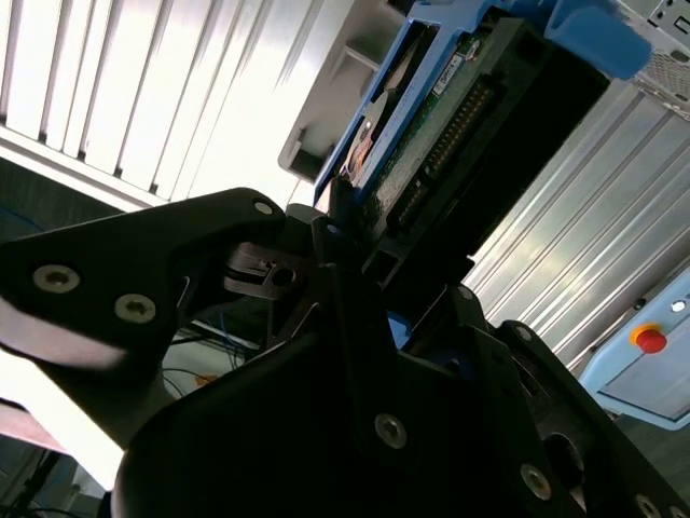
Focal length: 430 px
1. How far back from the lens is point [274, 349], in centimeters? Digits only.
8.1
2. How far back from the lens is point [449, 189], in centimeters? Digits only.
11.4
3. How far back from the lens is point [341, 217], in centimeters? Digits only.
14.0
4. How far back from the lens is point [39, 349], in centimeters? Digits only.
6.5
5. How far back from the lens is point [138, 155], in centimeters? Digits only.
45.4
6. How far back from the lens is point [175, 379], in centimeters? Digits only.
154.6
